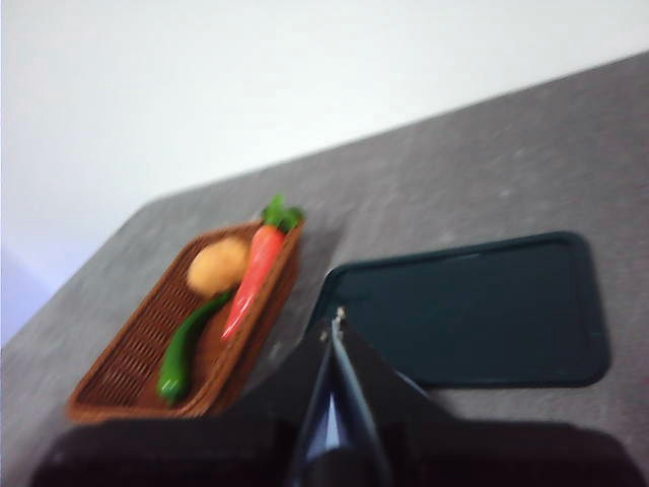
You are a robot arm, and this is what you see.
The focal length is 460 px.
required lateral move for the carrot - Left.
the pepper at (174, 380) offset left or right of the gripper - 15.5 centimetres left.
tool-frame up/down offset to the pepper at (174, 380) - 21.8 centimetres down.
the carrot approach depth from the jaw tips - 40.4 centimetres.
